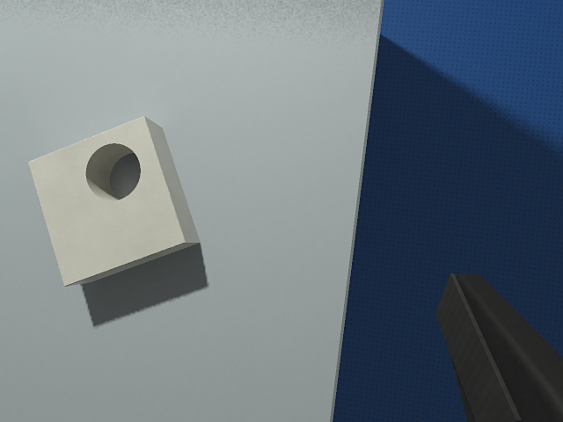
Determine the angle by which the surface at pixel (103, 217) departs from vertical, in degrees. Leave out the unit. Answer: 90
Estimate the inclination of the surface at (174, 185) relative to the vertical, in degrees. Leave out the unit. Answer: 0
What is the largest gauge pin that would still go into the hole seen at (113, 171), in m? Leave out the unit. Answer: 0.04
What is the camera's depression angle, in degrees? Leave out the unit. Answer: 82
